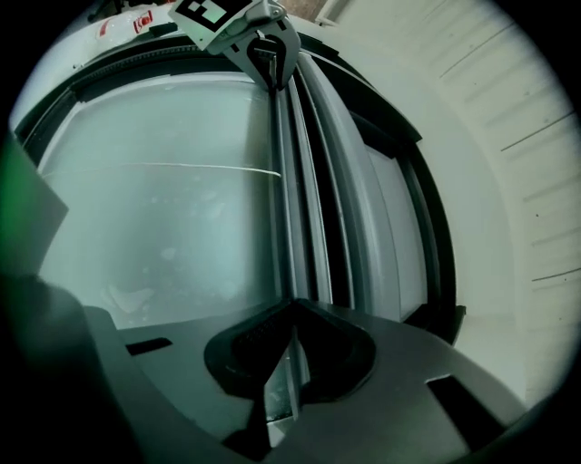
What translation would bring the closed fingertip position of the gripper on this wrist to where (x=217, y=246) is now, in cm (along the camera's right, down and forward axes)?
(-8.5, -3.6, 4.8)

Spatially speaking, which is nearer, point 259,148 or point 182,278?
point 182,278

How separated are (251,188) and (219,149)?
0.088 m

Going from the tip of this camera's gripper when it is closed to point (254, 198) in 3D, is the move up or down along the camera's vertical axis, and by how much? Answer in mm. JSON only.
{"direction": "up", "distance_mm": 99}

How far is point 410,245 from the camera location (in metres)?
0.453

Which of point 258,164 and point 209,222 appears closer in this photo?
point 209,222

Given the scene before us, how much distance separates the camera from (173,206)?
143mm

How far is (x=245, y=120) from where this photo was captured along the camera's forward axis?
0.215m

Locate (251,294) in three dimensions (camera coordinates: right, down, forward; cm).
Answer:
(-5.0, 7.6, 15.5)

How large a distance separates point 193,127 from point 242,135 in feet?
0.306

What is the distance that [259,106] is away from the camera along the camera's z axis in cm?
23.8

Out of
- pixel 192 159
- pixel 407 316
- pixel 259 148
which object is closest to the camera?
pixel 192 159

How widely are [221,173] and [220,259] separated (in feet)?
0.400

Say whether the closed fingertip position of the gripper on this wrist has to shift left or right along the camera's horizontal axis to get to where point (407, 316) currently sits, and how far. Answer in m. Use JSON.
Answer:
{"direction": "right", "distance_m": 0.430}

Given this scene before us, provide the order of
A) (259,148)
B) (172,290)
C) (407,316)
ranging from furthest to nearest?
(407,316) → (259,148) → (172,290)

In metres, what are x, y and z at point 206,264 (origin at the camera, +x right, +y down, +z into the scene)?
(-0.103, 0.039, 0.145)

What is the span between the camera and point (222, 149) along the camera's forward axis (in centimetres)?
18.6

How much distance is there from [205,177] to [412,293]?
0.706 metres

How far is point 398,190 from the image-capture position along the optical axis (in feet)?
1.678

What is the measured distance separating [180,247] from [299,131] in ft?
0.661

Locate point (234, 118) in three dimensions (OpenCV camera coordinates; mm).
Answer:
(-113, -221, 209)

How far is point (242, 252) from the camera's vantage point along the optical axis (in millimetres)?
164

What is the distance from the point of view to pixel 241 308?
0.146 metres

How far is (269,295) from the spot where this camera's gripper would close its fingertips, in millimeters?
67

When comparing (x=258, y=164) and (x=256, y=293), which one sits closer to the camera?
(x=256, y=293)

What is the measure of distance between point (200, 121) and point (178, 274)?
260mm

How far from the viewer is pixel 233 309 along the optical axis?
0.143 meters
